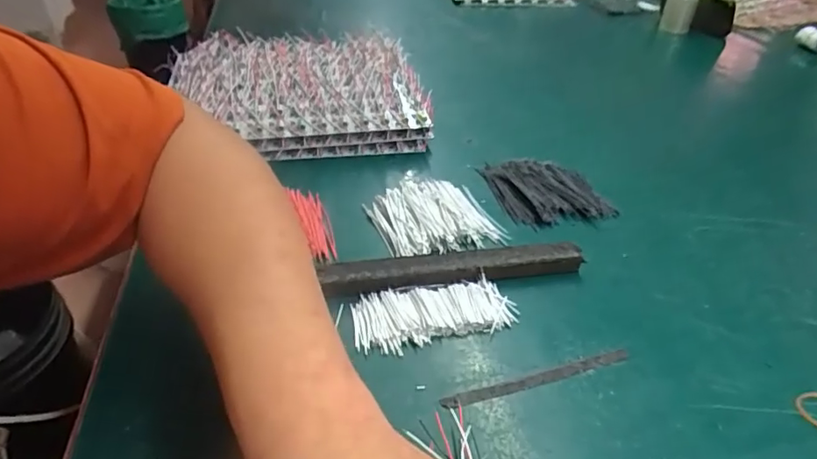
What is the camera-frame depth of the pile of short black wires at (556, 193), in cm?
52.4
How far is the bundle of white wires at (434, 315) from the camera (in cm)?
39.2
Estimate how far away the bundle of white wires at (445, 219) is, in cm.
47.9
